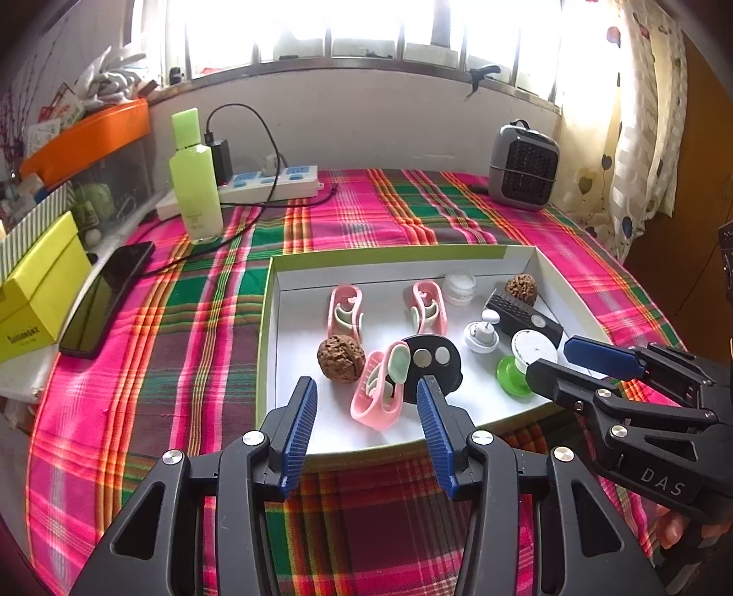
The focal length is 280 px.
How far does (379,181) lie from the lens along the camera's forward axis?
1.374 feet

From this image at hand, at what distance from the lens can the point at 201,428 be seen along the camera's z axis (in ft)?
0.461

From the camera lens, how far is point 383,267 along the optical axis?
22.4 cm

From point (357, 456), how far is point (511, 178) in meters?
0.422

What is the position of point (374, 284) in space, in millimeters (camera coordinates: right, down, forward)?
(7, -23, 233)

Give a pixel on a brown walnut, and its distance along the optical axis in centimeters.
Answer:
(341, 358), 15.5 centimeters

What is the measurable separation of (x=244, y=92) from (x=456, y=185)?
43.4 centimetres

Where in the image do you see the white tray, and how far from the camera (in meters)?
(293,284), 0.220 meters

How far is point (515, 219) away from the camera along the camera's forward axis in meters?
0.358

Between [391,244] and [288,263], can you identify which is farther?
[391,244]

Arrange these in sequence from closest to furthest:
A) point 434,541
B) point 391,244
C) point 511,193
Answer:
1. point 434,541
2. point 391,244
3. point 511,193

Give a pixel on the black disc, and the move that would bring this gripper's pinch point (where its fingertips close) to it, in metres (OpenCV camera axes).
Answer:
(431,362), offset (0.037, -0.006, 0.024)

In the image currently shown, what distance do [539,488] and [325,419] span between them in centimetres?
11.8

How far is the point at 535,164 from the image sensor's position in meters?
0.332

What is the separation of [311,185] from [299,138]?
0.207m

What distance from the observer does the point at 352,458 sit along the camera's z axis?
0.115 meters

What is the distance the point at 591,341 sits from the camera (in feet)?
0.442

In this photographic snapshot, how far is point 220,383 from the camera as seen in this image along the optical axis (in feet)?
0.535

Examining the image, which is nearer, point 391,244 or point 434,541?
point 434,541

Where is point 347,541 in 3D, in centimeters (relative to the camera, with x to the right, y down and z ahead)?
(-0.9, 11.3, 10.5)
